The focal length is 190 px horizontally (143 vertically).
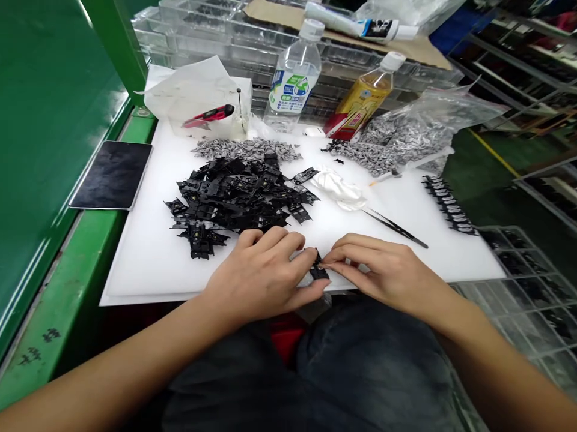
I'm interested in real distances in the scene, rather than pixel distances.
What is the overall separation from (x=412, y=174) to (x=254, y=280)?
43.7 centimetres

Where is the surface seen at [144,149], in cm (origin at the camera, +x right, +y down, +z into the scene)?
(-23.8, -14.6, 29.0)

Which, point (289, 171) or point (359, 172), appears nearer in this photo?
point (289, 171)

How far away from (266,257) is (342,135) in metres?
0.403

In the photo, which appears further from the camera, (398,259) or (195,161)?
(195,161)

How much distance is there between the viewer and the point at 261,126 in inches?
14.60

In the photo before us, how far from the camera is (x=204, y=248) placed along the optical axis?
21.9cm

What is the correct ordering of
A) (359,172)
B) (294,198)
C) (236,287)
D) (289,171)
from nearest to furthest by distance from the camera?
(236,287), (294,198), (289,171), (359,172)

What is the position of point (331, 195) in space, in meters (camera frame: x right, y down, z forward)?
(0.072, -0.045, 0.338)

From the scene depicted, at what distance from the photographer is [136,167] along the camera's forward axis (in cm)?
27.2

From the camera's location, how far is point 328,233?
0.310 metres

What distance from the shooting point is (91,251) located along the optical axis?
0.205 m

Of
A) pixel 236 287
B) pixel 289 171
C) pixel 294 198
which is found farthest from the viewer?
pixel 289 171

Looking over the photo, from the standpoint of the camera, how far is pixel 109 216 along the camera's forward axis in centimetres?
23.3

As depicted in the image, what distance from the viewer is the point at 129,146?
285 mm

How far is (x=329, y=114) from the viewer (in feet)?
1.486

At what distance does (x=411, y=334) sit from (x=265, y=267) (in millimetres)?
298

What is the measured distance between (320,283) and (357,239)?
85mm

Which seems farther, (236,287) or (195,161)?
(195,161)

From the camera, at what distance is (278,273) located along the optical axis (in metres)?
0.186

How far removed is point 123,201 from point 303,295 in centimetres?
28.6

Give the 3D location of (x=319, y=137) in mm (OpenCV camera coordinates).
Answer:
(64, -223, 424)

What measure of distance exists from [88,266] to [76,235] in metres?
0.057
